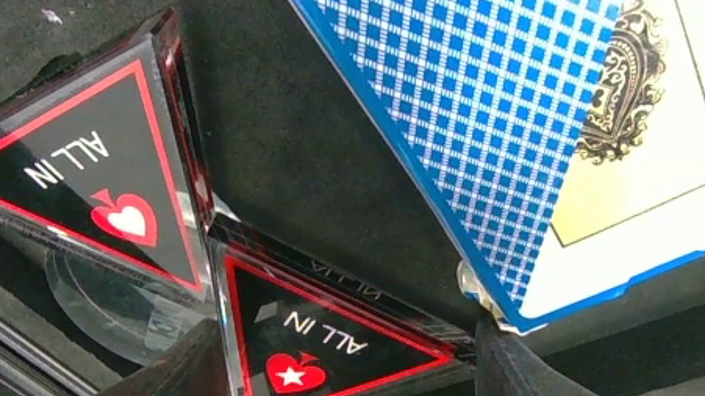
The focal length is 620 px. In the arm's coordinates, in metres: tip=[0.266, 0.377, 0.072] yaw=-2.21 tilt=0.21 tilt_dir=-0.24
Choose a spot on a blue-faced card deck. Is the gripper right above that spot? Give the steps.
Blue-faced card deck: pixel (585, 35)
Where the gripper would land: (359, 335)
Gap right in the image ≈ 0.038 m
Gap up in the image ≈ 0.076 m
Image right, in the arm's axes = (cos(yaw), sin(yaw)) = (cos(-2.21), sin(-2.21)) = (-0.597, -0.803)
Image up, in the arm's axes = (-sin(yaw), cos(yaw)) = (0.803, -0.597)
Move = gap right × image right + gap up × image up = 0.038 × (-0.597, -0.803) + 0.076 × (0.803, -0.597) = (0.038, -0.076) m
New position = tip + move = (0.266, 0.377) + (0.038, -0.076) = (0.304, 0.301) m
Length of the move = √(0.038² + (-0.076)²) = 0.085 m
Lined up (within 0.02 m)? 0.085 ≥ 0.02, so no
